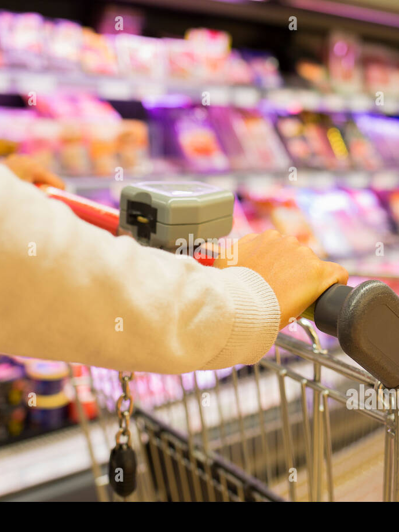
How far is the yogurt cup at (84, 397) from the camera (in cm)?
216.4
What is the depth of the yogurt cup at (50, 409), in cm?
207.4
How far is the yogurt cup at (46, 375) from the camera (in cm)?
207.8
